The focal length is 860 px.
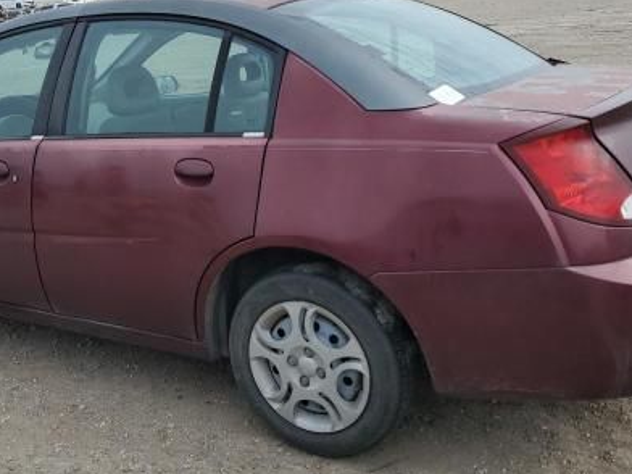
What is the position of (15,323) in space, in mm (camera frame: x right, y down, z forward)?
(-1621, 466, 4521)

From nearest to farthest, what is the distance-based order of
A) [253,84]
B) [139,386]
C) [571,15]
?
[253,84], [139,386], [571,15]

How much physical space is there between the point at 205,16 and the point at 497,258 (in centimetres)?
148

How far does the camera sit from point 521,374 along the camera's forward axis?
107 inches

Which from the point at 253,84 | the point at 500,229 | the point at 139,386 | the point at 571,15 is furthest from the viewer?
the point at 571,15

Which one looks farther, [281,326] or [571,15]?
[571,15]

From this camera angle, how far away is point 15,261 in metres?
3.68

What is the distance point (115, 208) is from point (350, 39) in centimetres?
110

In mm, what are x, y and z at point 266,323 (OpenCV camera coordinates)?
(-178, 311, 3089)

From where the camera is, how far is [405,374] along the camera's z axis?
2.90 meters

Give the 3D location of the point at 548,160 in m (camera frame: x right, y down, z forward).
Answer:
(0.69, -0.23, 2.58)

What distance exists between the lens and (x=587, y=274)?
99.4 inches

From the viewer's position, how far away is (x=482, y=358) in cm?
275

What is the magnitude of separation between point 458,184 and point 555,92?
2.14ft

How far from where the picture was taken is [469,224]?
8.55 feet

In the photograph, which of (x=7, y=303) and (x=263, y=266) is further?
(x=7, y=303)

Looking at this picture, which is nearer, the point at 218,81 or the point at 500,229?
the point at 500,229

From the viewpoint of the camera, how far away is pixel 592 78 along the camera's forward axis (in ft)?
10.8

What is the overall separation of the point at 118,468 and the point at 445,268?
57.2 inches

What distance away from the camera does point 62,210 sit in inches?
135

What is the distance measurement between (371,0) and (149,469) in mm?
2190

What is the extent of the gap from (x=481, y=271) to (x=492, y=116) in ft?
1.57

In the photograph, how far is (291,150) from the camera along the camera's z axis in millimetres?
2887
